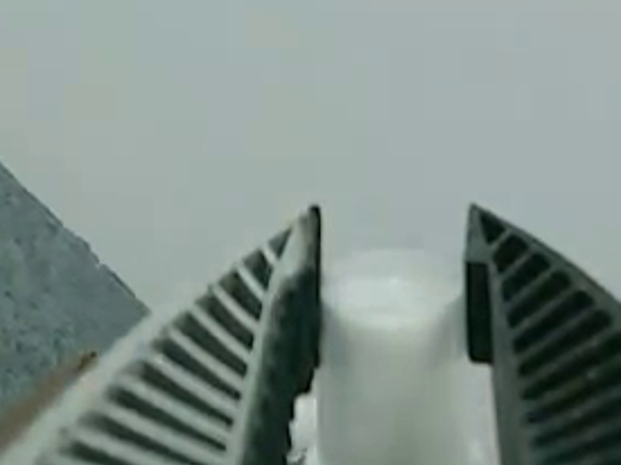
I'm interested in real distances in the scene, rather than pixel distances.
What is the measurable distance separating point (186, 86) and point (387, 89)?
0.332 feet

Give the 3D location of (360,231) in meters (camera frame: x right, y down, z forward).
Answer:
(0.026, 0.000, 0.549)

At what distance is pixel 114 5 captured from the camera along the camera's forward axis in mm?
511

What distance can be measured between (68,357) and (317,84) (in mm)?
173

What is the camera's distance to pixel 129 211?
555 millimetres

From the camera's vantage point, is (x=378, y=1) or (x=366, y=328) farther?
(x=378, y=1)

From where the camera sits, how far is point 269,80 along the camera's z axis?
520 millimetres

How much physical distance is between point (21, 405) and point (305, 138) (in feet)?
0.61

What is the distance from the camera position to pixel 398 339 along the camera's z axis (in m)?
0.13

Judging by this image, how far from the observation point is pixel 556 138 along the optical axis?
1.708ft

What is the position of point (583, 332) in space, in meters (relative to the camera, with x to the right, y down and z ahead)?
(0.029, 0.011, 0.109)

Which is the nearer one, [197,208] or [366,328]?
[366,328]

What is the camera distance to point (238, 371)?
10.9cm

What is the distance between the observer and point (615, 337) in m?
0.10

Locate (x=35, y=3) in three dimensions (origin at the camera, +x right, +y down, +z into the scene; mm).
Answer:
(-133, -112, 514)

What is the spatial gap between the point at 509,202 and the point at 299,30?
14.3 centimetres

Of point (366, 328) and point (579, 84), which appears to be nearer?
point (366, 328)

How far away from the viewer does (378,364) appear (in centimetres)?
12.7

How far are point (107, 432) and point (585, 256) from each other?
47.8cm

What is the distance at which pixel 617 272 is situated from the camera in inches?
21.53
